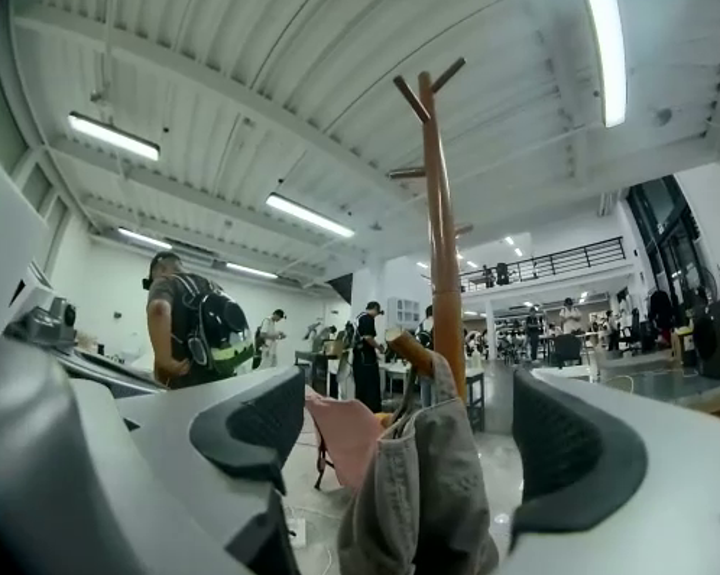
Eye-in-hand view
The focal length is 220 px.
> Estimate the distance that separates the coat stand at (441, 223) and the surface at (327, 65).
1.9 m
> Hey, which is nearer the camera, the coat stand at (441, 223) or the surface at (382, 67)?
The coat stand at (441, 223)
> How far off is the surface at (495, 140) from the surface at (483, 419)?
3.3 m
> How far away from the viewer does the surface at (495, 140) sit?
1.6 m
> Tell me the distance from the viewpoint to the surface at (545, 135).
1.4 m
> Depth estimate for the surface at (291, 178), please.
2.6 m
